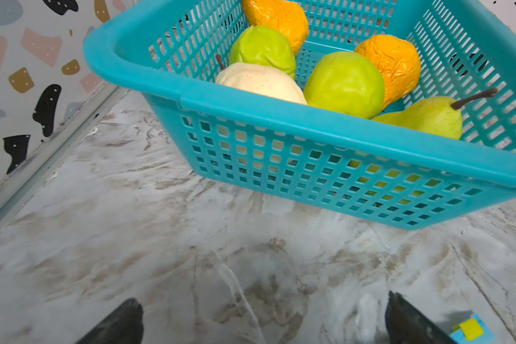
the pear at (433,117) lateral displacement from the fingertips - right by 0.106 m
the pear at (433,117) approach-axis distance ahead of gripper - 0.087 m
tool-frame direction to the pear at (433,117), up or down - up
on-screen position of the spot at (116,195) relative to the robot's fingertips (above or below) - above
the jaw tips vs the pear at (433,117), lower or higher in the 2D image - lower
